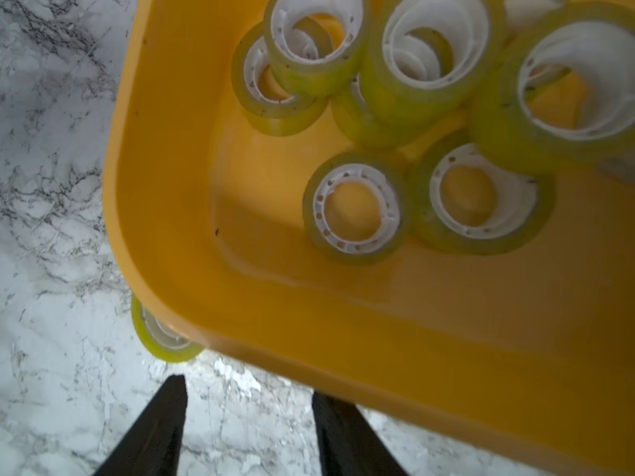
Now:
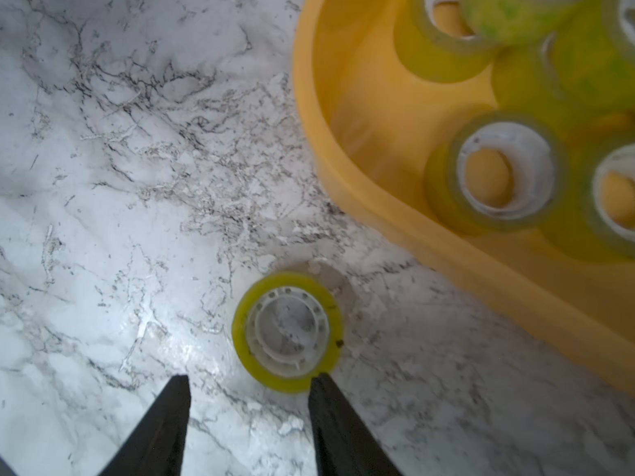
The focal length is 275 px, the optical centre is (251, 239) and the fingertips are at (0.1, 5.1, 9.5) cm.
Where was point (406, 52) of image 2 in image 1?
[251, 119]
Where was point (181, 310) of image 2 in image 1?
[134, 385]
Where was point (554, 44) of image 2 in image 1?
[361, 81]
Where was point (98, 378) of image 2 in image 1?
[83, 465]
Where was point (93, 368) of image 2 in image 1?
[76, 457]
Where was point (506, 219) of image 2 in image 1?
[371, 252]
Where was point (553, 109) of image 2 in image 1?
[379, 136]
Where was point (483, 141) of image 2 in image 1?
[335, 181]
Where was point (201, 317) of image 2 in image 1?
[152, 386]
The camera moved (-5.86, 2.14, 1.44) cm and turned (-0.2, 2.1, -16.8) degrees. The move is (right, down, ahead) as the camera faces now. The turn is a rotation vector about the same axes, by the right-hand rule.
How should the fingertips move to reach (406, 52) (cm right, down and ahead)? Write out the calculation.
In image 1: (251, 119)
Lens distortion: small
With the camera's turn undone = (251, 119) rotated by (0.2, -2.1, 16.8) degrees = (276, 122)
Disparity in x = 276 − 406 = -130 px
Pixels from centre = 276 − 251 = 25 px
Depth = (focal length × move right − pixels from centre × move ahead) / disparity = (275 × (-5.86) − 25 × 1.44) / (-130) = (-1611.5 − 36) / (-130) = -1647.5 / (-130) = 12.7 cm
Right of the camera ≈ 7.2 cm
Down from the camera ≈ -8.1 cm
From the fingertips = (right, down, depth) − fingertips = (7.2, -8.1, 12.7) − (0.1, 5.1, 9.5) = (7.1, -13.2, 3.2) cm
Between the fingers? no
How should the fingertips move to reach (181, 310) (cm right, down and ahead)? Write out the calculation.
In image 1: (134, 385)
Lens distortion: small
With the camera's turn undone = (134, 385) rotated by (0.2, -2.1, 16.8) degrees = (84, 344)
Disparity in x = 84 − 181 = -97 px
Pixels from centre = 84 − 251 = -167 px
Depth = (focal length × move right − pixels from centre × move ahead) / disparity = (275 × (-5.86) − (-167) × 1.44) / (-97) = (-1611.5 − (-240.48)) / (-97) = -1371.02 / (-97) = 14.1 cm
Right of the camera ≈ -3.6 cm
Down from the camera ≈ 3.4 cm
From the fingertips = (right, down, depth) − fingertips = (-3.6, 3.4, 14.1) − (0.1, 5.1, 9.5) = (-3.7, -1.7, 4.6) cm
Between the fingers? no
